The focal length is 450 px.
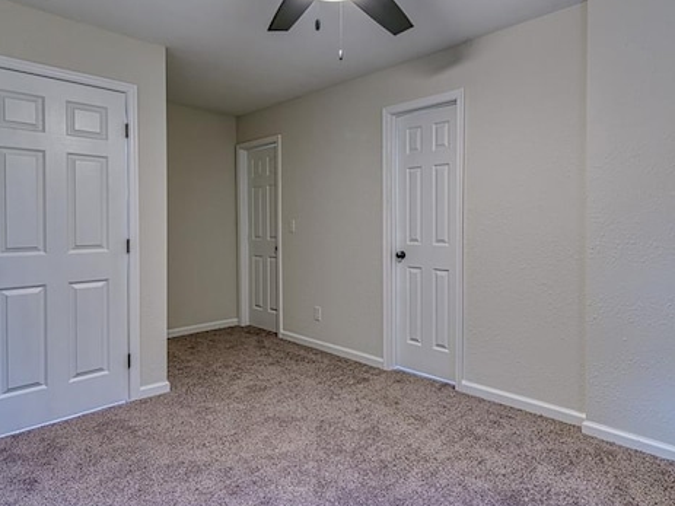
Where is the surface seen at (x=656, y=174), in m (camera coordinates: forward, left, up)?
(2.04, -1.56, 0.38)

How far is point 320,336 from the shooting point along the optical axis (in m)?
4.14

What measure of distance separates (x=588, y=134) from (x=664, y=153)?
38cm

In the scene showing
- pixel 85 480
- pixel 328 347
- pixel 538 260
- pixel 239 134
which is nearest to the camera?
pixel 85 480

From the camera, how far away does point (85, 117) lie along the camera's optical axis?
2.77 metres

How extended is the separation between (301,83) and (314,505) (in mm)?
3144

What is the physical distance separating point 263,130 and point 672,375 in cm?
398

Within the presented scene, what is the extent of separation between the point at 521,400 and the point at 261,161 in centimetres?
345

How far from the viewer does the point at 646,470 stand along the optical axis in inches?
78.6

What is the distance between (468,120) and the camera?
2.86 meters

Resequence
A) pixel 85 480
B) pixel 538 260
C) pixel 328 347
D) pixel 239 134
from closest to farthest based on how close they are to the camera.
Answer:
pixel 85 480 < pixel 538 260 < pixel 328 347 < pixel 239 134

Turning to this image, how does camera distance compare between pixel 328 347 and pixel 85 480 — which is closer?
pixel 85 480

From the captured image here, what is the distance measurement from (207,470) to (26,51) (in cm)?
244

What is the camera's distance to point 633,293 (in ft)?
7.08

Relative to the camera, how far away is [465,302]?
2.95 m

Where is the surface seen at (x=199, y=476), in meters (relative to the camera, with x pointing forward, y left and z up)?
(2.13, 0.62, -1.01)

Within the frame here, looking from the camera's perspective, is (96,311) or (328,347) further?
(328,347)

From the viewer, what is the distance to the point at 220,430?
2574mm

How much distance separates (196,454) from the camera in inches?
91.7

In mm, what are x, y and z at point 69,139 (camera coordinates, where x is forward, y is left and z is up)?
(2725, 1567, 676)

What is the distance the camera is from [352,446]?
7.68 feet

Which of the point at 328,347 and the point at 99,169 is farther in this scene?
the point at 328,347

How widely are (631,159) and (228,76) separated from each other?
298cm
